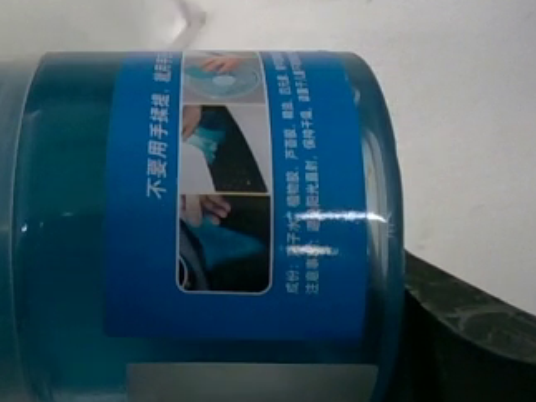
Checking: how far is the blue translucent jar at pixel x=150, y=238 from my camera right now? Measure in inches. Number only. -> 3.2
